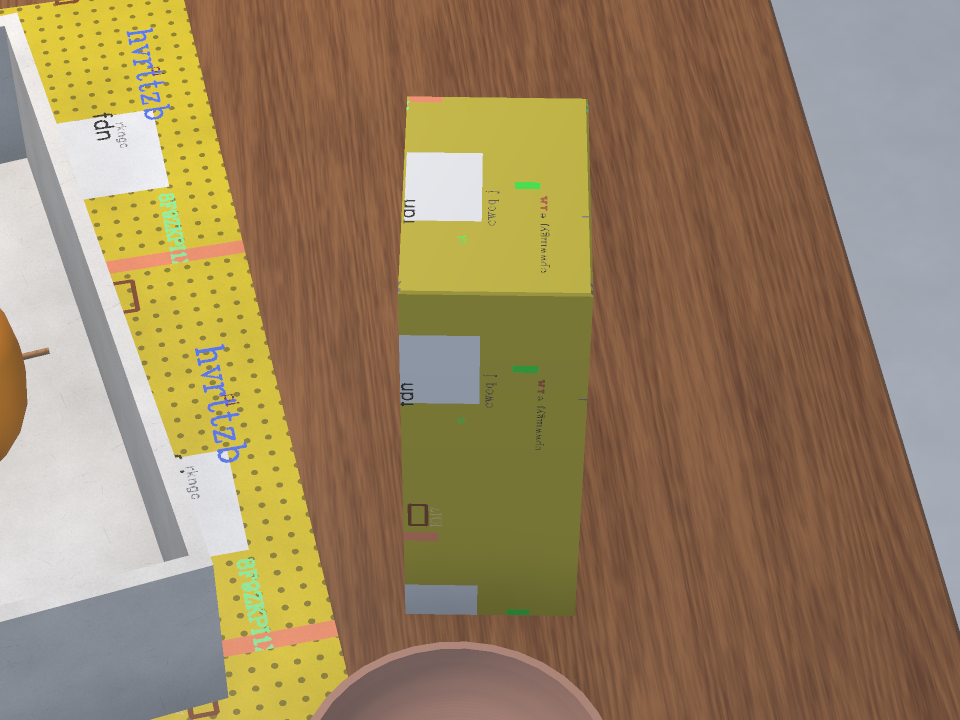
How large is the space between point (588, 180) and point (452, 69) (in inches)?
11.93

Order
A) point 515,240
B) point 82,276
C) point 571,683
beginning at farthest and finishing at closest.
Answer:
point 82,276
point 571,683
point 515,240

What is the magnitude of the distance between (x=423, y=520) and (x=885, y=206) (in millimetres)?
1246

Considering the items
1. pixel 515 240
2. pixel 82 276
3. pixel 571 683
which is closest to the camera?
pixel 515 240

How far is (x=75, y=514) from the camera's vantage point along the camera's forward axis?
925 mm

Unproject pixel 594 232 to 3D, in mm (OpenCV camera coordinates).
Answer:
(47, -53, 1034)

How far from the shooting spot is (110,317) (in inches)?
35.20

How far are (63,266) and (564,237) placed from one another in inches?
11.57

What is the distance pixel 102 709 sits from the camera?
0.853m

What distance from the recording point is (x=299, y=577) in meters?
0.909

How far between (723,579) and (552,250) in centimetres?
17.9

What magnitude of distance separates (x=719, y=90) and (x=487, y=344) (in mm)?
338

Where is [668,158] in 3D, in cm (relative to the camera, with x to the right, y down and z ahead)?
(8.0, -8.6, 106.5)

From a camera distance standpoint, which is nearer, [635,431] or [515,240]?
[515,240]

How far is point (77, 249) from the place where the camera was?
3.073ft

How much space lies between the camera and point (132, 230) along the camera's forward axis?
1.032m

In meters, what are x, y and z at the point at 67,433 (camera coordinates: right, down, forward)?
(-0.157, 0.028, 0.952)

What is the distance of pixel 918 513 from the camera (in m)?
0.933

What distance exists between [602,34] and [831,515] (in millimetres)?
288

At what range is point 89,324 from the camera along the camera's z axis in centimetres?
96.5

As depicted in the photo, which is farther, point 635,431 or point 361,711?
point 635,431

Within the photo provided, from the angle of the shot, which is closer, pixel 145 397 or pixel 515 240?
pixel 515 240

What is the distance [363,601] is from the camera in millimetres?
903
